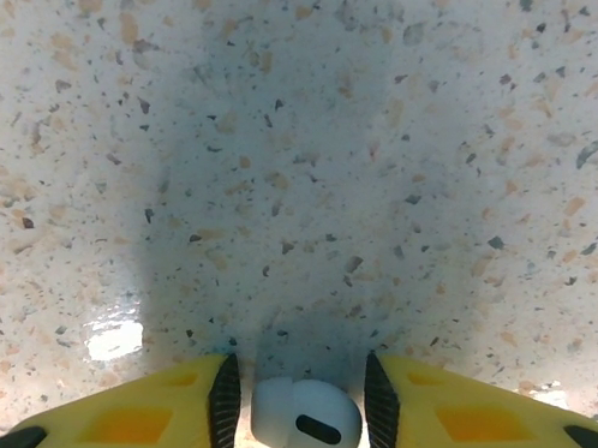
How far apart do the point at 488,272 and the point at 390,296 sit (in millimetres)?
18

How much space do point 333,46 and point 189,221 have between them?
38mm

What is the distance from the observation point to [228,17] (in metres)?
0.07

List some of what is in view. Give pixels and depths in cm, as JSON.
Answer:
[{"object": "white earbud", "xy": [305, 420], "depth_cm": 8.4}]

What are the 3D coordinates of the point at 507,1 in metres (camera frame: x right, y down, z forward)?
(0.032, -0.034, 0.071)

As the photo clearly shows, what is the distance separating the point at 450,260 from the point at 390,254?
0.01m

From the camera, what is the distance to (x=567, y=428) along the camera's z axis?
6.3 cm

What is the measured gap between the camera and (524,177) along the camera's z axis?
3.17 inches

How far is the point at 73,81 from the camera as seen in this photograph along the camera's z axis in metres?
0.07

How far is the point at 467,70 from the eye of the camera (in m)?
0.07

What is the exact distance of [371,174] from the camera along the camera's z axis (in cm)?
8.0

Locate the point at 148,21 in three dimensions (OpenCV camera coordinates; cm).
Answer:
(-2.3, -3.1, 7.1)

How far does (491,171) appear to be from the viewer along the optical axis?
80 millimetres

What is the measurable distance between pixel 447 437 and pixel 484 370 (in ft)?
0.12

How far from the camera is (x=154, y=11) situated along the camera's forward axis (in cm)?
7.1

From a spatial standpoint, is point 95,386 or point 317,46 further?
point 95,386

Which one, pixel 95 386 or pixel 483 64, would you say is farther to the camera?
pixel 95 386
